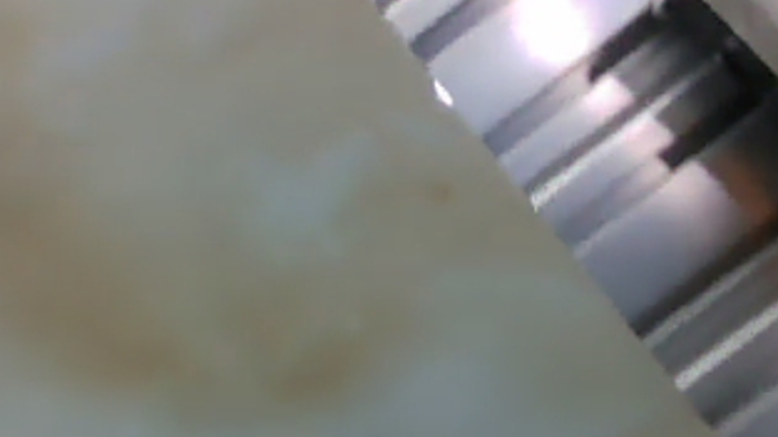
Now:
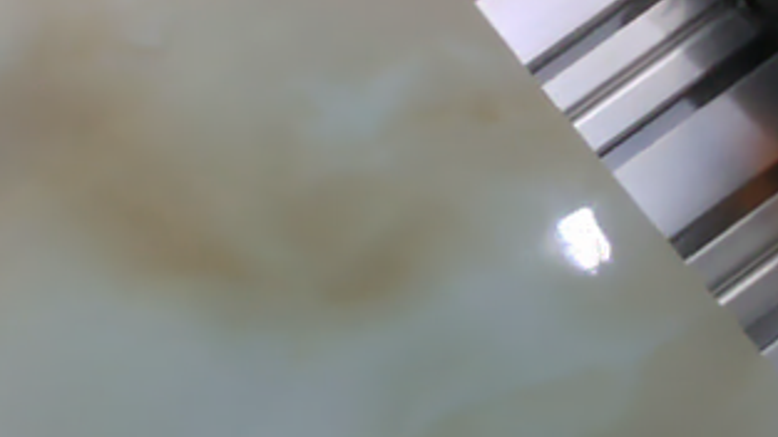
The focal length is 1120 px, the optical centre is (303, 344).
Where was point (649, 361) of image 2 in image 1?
out of view
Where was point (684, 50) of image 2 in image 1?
[656, 112]
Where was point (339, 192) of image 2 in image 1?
[288, 287]
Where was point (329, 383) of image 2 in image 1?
out of view
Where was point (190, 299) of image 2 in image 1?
[138, 409]
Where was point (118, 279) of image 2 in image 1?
[61, 391]
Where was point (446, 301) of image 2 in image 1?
[403, 399]
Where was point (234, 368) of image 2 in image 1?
out of view
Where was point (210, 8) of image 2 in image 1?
[138, 83]
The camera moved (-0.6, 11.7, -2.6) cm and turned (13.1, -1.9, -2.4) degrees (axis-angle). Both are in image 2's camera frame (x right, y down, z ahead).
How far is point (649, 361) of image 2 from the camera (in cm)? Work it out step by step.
Same point in image 1: out of view, so can't triangulate
Estimated depth ≈ 37.6 cm
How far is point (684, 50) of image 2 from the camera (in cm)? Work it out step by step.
Same point in image 1: (656, 112)
Lens distortion: small
Without the rotation = (656, 112) rotated by (-13.1, 1.9, 2.4) degrees = (694, 386)
Disparity in y = 386 − 50 = 336 px
Pixels from centre = 386 − 344 = 42 px
Depth = (focal length × move down − pixels from centre × move ahead) / disparity = (1120 × 11.7 − 42 × (-2.6)) / 336 = (13104 − (-109.2)) / 336 = 13213.2 / 336 = 39.3 cm
